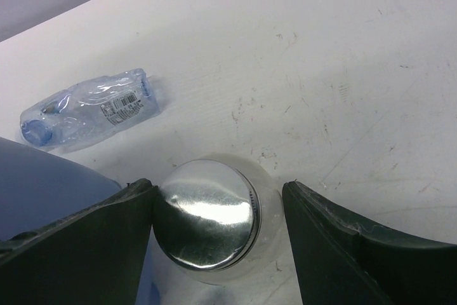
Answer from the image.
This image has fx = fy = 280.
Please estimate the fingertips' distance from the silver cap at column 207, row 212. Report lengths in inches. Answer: 1.1 inches away.
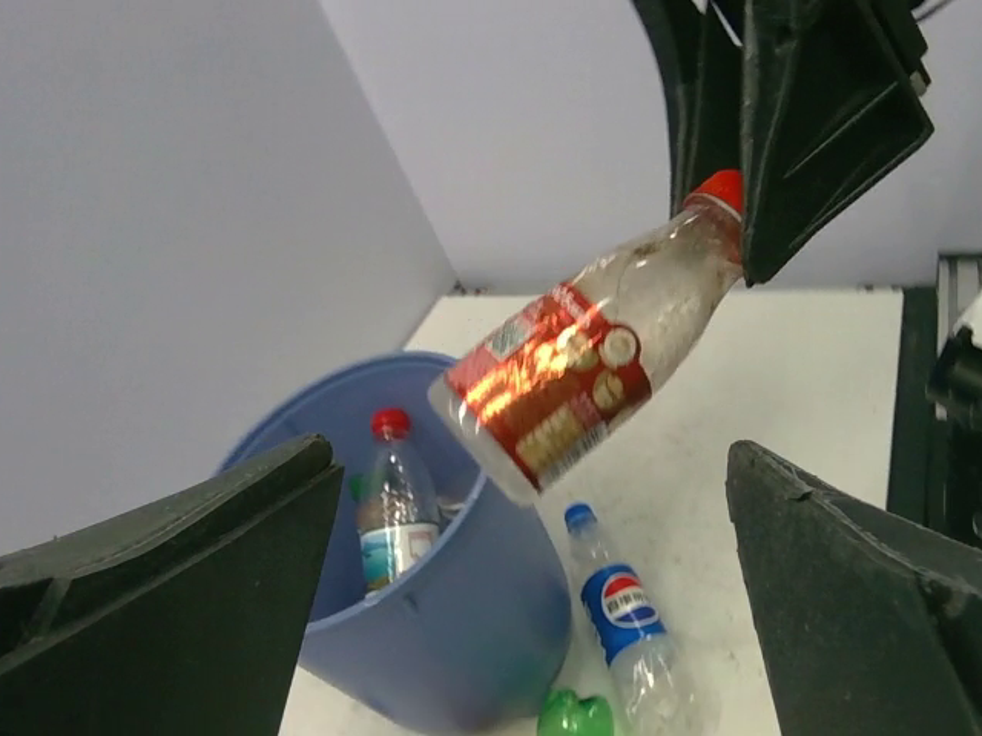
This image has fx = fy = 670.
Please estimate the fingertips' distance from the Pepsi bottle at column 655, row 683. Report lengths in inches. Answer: 17.6 inches away.
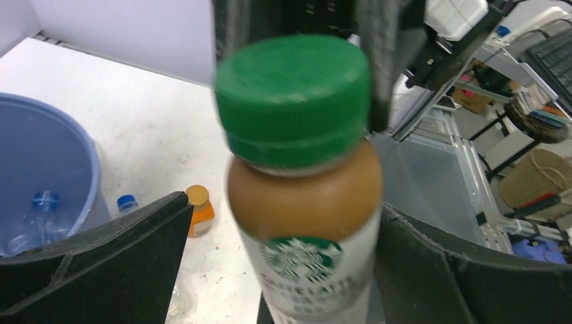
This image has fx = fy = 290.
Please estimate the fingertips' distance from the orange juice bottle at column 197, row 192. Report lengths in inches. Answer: 14.3 inches away.
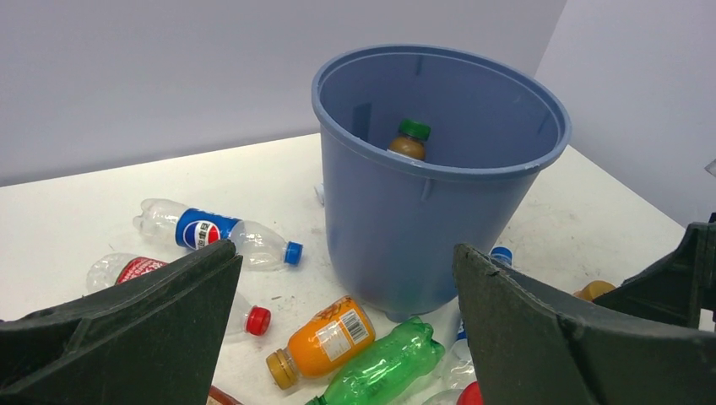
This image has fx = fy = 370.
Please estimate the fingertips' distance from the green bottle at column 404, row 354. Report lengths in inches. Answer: 11.3 inches away.
